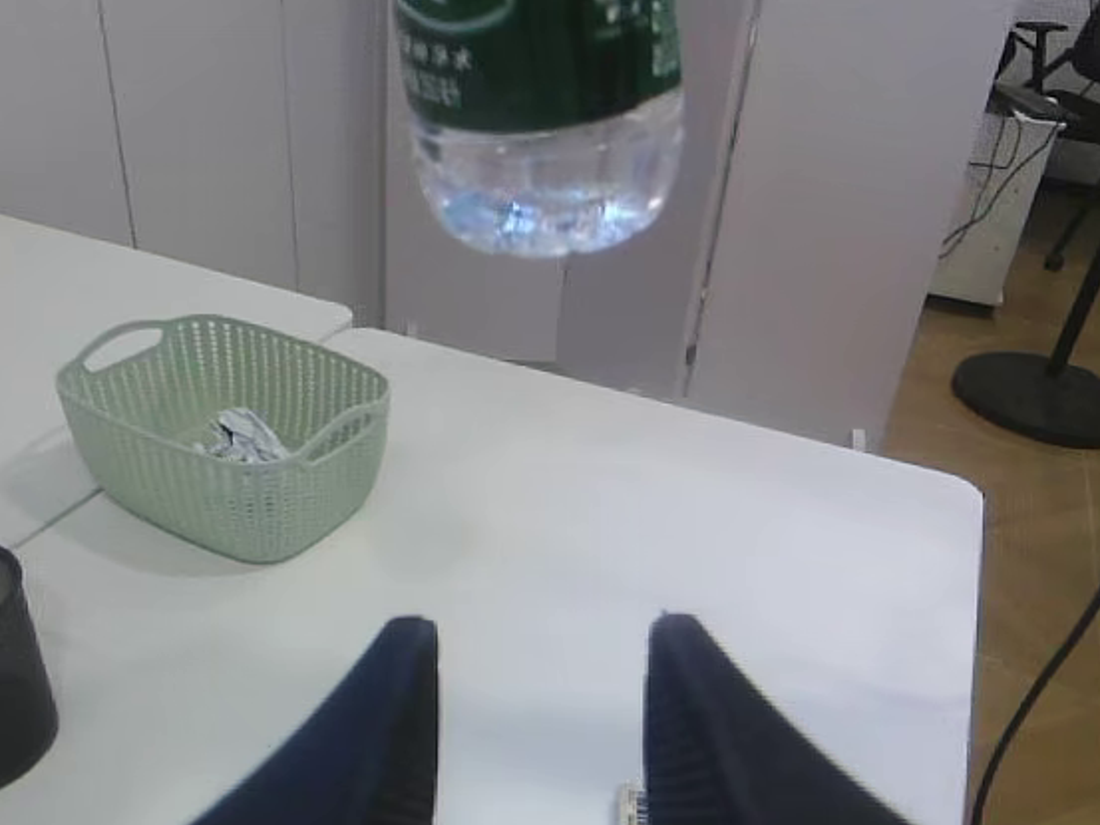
### Ignore everything else; how wide is the basket located at (187, 492)? No need to be exact.
22 centimetres

### i need the depth for the basket located at (187, 492)
No need to be exact.
62 centimetres

